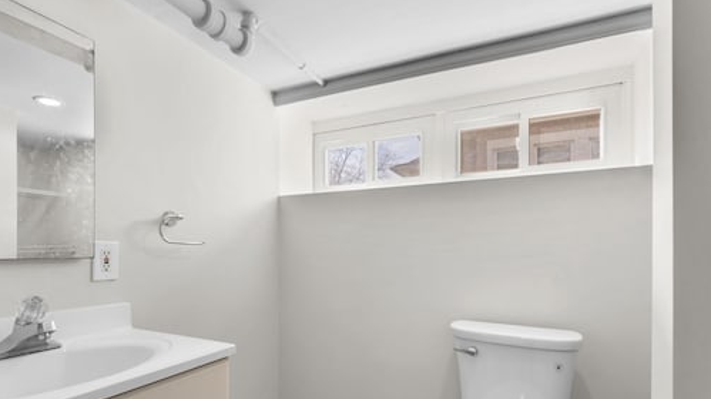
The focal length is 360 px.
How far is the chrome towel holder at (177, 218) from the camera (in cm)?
142.8
